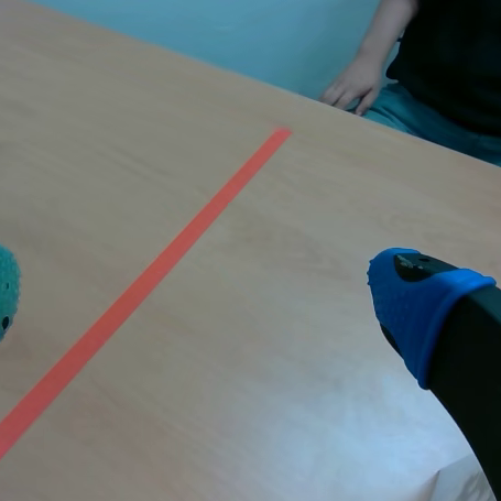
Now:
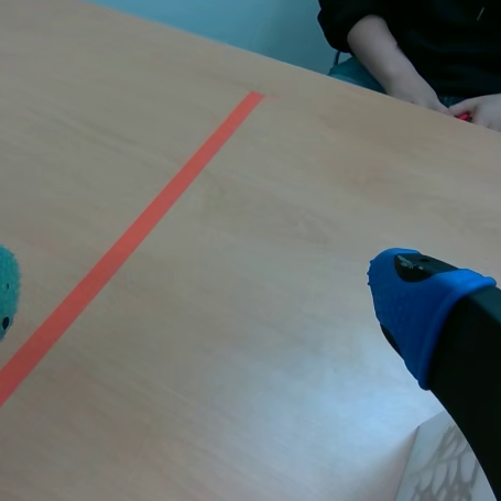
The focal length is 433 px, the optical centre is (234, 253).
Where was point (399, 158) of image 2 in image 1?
[423, 197]
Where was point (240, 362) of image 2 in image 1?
[260, 395]
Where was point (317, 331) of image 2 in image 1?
[337, 368]
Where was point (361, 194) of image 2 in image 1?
[385, 232]
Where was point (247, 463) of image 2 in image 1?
[263, 496]
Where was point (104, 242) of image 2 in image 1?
[133, 270]
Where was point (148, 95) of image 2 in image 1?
[180, 129]
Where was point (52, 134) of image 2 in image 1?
[88, 164]
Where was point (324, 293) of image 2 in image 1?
[345, 329]
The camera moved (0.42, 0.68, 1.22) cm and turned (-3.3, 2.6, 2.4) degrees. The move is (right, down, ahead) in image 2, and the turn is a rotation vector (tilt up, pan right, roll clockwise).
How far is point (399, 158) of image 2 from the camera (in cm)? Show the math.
Match in image 1: (423, 197)
Lens distortion: small
Corrected for the turn = (423, 197) rotated by (3.3, -2.6, -2.4) degrees = (399, 165)
Parallax in y = 165 − 158 = 7 px, too small to triangulate
Estimated depth ≈ 50.9 cm
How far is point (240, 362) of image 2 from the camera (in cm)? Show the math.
Match in image 1: (260, 395)
Lens distortion: small
Corrected for the turn = (260, 395) rotated by (3.3, -2.6, -2.4) degrees = (245, 367)
Parallax in x = 245 − 240 = 5 px, too small to triangulate
Estimated depth ≈ 34.0 cm
